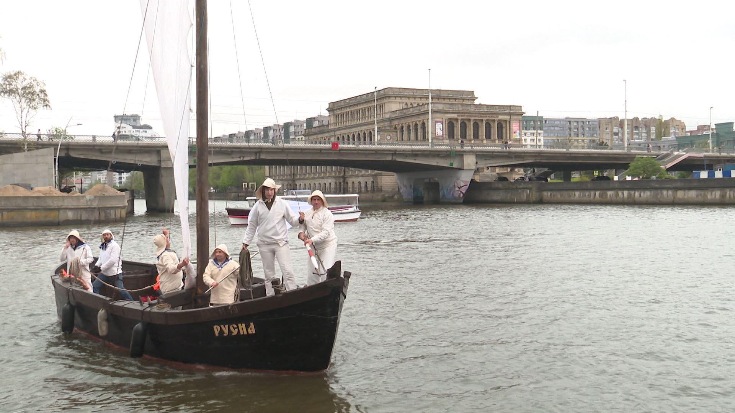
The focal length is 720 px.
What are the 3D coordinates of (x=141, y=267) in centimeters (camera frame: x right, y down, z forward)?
(-550, 149, 1759)

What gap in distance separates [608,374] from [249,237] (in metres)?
6.40

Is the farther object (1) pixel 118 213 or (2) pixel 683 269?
(1) pixel 118 213

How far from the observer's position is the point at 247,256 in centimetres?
1202

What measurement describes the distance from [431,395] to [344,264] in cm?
1579

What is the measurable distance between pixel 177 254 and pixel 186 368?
19.9 meters

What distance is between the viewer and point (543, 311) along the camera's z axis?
666 inches

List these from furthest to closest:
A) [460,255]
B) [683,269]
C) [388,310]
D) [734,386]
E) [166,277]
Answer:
[460,255], [683,269], [388,310], [166,277], [734,386]

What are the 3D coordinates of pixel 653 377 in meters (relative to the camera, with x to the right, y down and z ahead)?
(4.62, 2.77, 11.71)

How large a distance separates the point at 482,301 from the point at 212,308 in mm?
8915

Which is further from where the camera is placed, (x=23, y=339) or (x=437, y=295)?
(x=437, y=295)

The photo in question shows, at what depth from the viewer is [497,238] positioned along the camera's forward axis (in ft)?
120

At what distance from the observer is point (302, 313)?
36.5 feet

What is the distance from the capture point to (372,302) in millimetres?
18469

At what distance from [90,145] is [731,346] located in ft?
198

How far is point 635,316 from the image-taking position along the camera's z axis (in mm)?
16141

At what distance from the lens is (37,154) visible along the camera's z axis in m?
59.2

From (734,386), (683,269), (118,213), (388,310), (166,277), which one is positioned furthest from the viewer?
(118,213)

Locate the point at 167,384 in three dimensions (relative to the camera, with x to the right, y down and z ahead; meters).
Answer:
(-3.24, 2.89, 11.74)

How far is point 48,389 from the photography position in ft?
39.0

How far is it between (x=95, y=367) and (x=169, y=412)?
300cm

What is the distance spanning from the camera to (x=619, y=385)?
11.4 meters

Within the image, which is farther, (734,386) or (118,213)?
(118,213)
